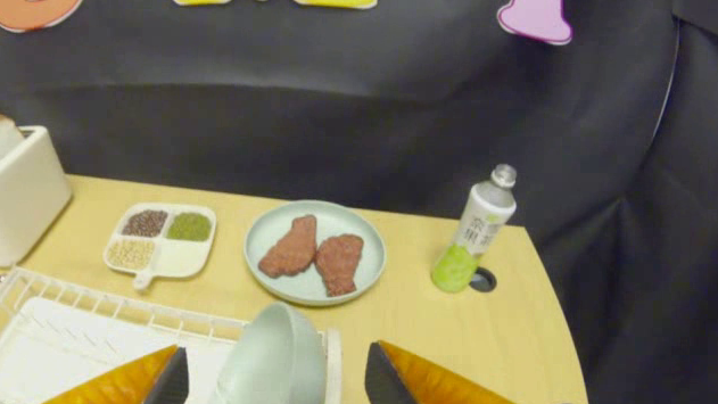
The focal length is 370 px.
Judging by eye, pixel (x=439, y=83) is 632 millimetres from the camera.
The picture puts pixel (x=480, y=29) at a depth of 564 millimetres.
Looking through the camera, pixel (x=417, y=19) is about 556 millimetres away.
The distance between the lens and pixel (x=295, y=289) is 465 millimetres.
